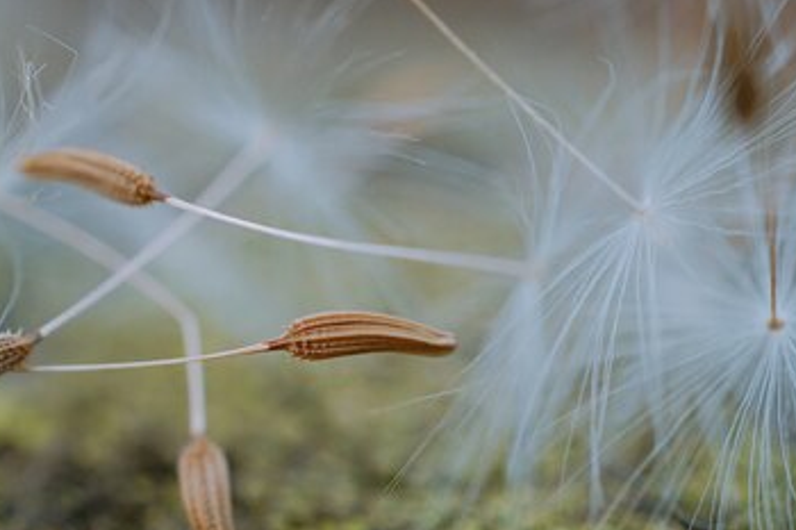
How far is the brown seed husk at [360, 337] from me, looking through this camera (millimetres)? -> ~41 mm
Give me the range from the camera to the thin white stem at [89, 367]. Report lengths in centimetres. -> ~4.0 cm
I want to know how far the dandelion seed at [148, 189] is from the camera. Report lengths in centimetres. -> ~4.2 cm
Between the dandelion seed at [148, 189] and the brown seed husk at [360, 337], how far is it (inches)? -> ~0.2 in
